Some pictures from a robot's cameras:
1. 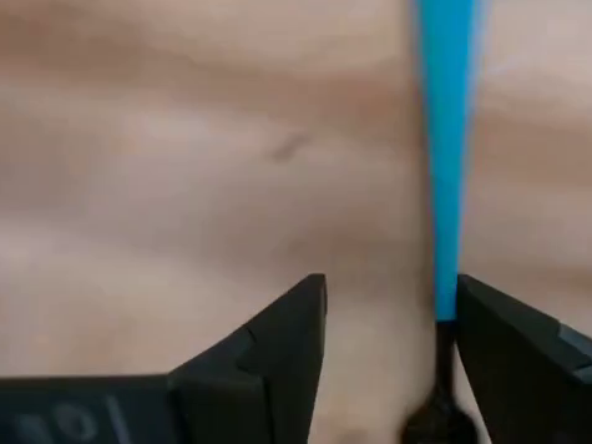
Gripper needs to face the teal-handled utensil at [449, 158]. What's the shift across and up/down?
right: 9 millimetres, up: 38 millimetres

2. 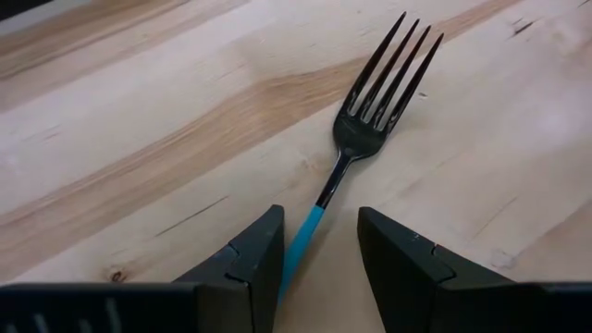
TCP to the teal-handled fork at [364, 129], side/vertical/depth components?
right: 13 millimetres, up: 32 millimetres, forward: 6 millimetres

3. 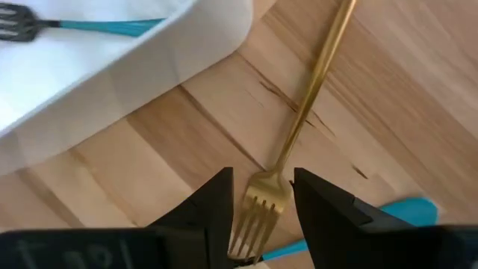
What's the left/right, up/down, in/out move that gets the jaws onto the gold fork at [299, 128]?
right: 20 millimetres, up: 13 millimetres, forward: 28 millimetres

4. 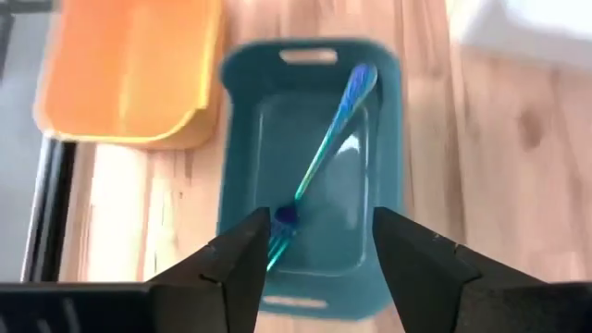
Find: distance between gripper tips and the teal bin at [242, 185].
about 189 millimetres

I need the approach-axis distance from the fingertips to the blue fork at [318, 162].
about 184 millimetres

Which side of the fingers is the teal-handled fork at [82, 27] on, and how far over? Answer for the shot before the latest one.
left: 109 millimetres

